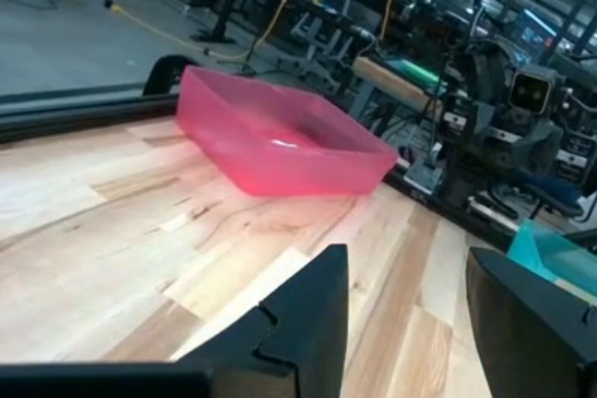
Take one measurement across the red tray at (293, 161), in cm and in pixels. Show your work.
True size ≈ 26.8 cm
Edges: (177, 120), (388, 167)
Size in the image = √((388 − 177)² + (167 − 120)²) = 216 px
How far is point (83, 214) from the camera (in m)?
0.358
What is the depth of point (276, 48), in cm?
444.4
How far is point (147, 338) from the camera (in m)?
0.289
